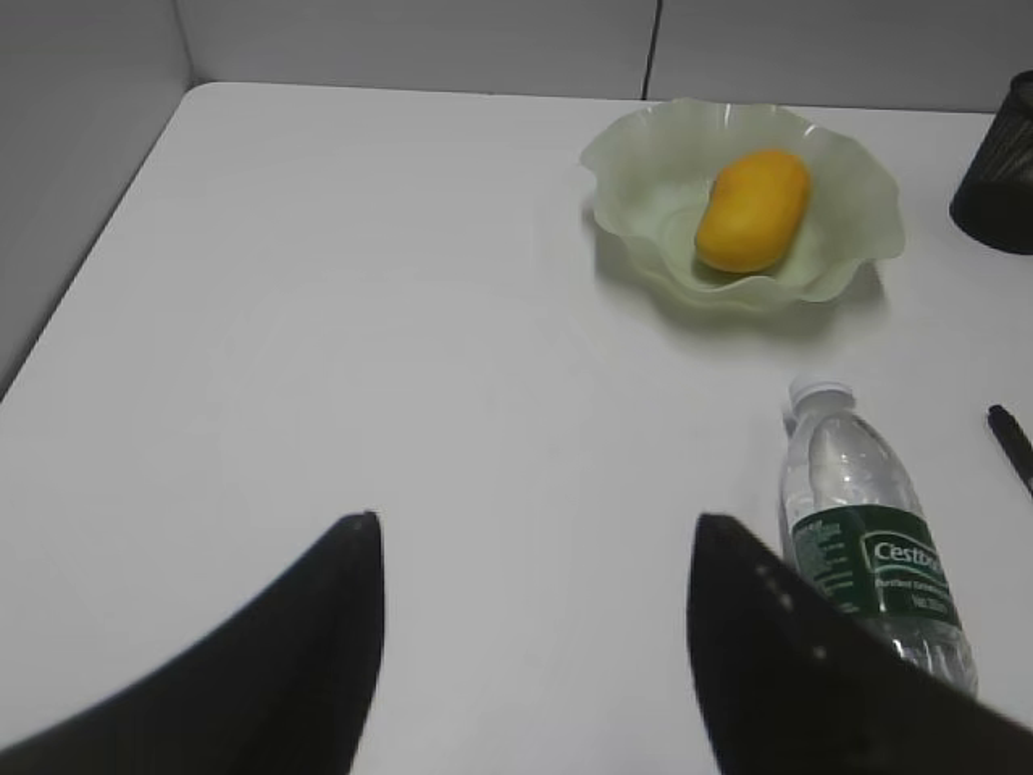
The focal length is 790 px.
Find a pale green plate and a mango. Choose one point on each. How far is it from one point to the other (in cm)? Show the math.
Pale green plate: at (648, 176), depth ≈ 59.0 cm
Mango: at (752, 210), depth ≈ 51.4 cm
Gap across the image ≈ 6.8 cm
Depth gap = 59.0 − 51.4 = 7.6 cm
Distance = √(gap across the image² + depth gap²) = √(6.8² + 7.6²) = 10.2 cm
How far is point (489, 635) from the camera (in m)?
0.36
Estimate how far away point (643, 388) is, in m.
0.47
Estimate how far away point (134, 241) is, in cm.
54.2
